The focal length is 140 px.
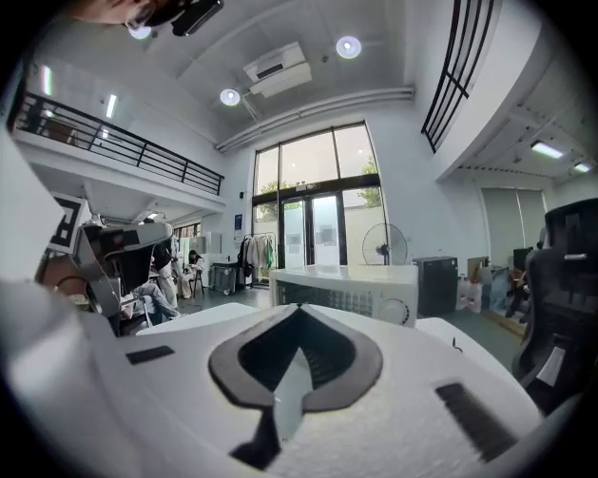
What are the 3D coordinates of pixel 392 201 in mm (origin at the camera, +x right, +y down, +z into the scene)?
(1940, -761, 2605)

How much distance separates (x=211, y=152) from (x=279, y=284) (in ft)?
18.528

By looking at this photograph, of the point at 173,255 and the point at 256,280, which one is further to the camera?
the point at 256,280

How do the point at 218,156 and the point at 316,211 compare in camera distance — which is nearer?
the point at 316,211

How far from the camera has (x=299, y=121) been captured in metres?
3.506

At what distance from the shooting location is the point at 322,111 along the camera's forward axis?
307.9 centimetres

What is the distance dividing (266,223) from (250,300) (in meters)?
2.173

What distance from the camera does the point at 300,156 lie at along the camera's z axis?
383.1cm

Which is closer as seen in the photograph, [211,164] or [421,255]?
[421,255]

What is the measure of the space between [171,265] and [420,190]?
510.6 cm

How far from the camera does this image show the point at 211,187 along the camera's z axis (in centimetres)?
417.1

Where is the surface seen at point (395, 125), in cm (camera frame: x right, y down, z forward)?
(237.4, -277.1, 252.9)

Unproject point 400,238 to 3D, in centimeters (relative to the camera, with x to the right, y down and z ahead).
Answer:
(164.0, -0.5, 201.9)

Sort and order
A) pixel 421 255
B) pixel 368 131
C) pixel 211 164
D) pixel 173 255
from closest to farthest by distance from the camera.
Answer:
1. pixel 173 255
2. pixel 421 255
3. pixel 368 131
4. pixel 211 164

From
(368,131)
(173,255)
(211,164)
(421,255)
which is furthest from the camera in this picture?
(211,164)

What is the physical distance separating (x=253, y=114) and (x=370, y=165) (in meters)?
3.848

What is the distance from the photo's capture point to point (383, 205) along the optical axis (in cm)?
285.1

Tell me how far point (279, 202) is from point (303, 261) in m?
1.762

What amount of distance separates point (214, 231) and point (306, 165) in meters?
3.711

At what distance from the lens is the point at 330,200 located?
341.9cm

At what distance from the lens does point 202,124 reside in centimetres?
346.1

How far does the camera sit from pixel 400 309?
8.25 inches

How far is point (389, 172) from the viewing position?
8.624 feet
